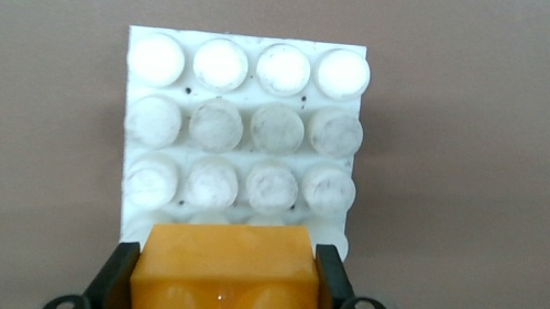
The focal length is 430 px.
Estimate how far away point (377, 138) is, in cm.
25.2
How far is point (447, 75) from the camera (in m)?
0.250
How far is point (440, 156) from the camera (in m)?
0.258
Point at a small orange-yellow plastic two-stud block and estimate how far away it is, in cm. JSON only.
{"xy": [224, 293], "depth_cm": 14.2}
